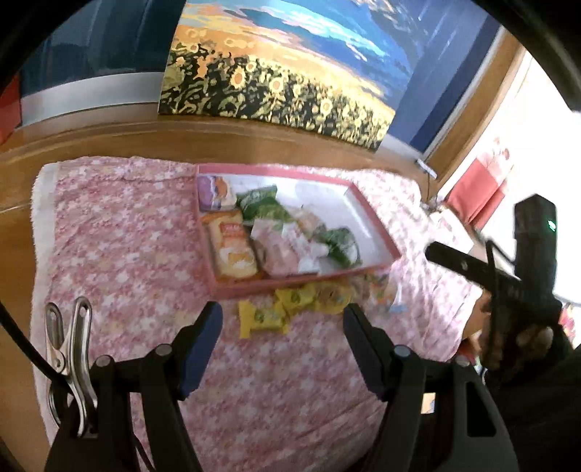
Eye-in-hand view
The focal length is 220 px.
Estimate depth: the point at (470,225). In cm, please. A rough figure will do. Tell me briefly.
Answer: The camera sees the point at (470,225) at a depth of 100 centimetres.
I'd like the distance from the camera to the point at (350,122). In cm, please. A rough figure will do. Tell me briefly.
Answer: In this image, the depth of the point at (350,122) is roughly 39 centimetres.
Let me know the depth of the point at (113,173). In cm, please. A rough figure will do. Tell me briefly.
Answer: The distance from the camera to the point at (113,173) is 19 centimetres.
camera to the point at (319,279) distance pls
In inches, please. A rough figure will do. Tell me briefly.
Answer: The distance from the camera to the point at (319,279) is 9 inches.
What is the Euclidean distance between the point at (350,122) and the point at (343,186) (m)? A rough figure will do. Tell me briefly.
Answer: A string stretched from the point at (350,122) to the point at (343,186) would measure 0.15 metres.
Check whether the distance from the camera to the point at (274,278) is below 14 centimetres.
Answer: No.
